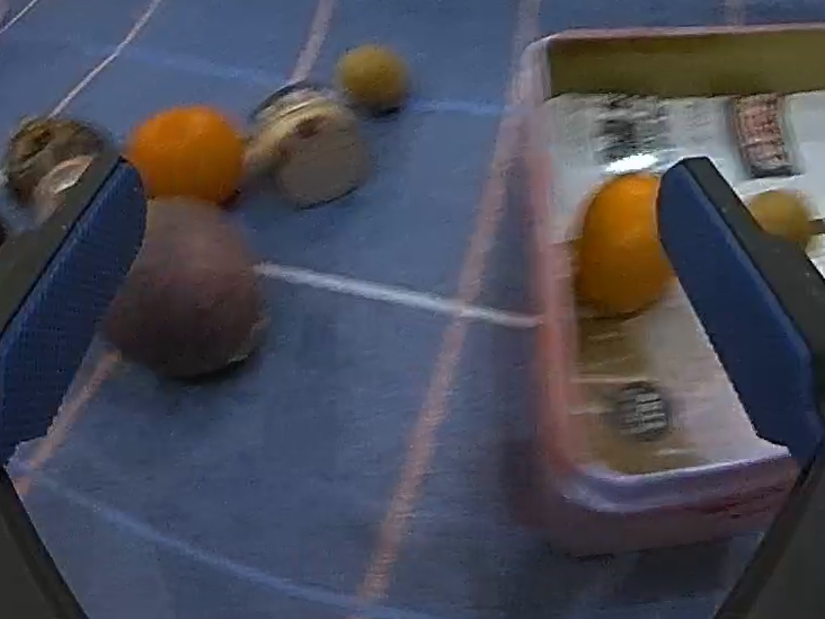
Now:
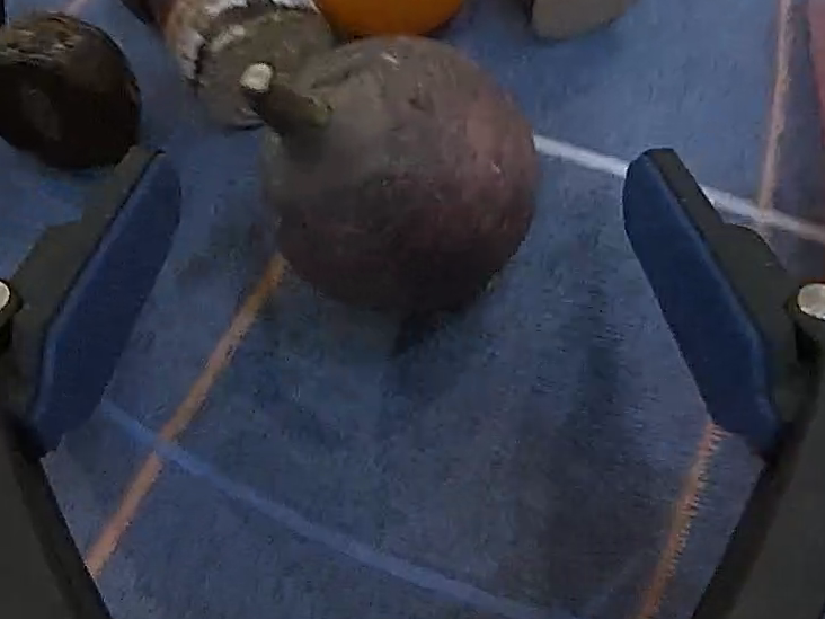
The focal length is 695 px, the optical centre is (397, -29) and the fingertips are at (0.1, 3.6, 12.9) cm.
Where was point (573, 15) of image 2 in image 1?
[313, 184]
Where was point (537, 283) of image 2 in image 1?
[286, 361]
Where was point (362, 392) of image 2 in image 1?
[162, 434]
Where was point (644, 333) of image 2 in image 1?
[359, 391]
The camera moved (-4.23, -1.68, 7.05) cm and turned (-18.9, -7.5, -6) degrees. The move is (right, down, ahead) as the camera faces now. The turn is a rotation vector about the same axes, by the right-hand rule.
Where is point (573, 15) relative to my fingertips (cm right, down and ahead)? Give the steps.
Same point in image 1: (313, 184)
Lens distortion: small
Without the rotation = (313, 184) rotated by (18.9, 7.5, 6) degrees = (398, -57)
Parallax in x = 398 − 573 = -175 px
Pixels from centre = 398 − 397 = 1 px
Depth = (focal length × move right − pixels from centre × move ahead) ÷ parallax = (695 × (-4.23) − 1 × 7.05) ÷ (-175) = (-2939.85 − 7.05) ÷ (-175) = -2946.9 ÷ (-175) = 16.8 cm
Right of the camera = (x − centre x) × depth ÷ focal length = (573 − 397) × 16.8 ÷ 695 = 4.3 cm
Down from the camera = (y − centre y) × depth ÷ focal length = (15 − (-29)) × 16.8 ÷ 695 = 1.1 cm
From the fingertips = (right, down, depth) − fingertips = (4.3, 1.1, 16.8) − (0.1, 3.6, 12.9) = (4.2, -2.5, 3.9) cm
Would the fingertips close on that exact spot? no
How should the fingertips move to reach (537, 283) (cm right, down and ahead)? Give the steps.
Same point in image 1: (286, 361)
Lens distortion: too large to triangulate
Depth by eye ≈ 12.4 cm
Right of the camera ≈ 2.7 cm
Down from the camera ≈ 6.1 cm
From the fingertips = (right, down, depth) − fingertips = (2.7, 6.1, 12.4) − (0.1, 3.6, 12.9) = (2.6, 2.5, -0.5) cm
Would the fingertips close on that exact spot? no
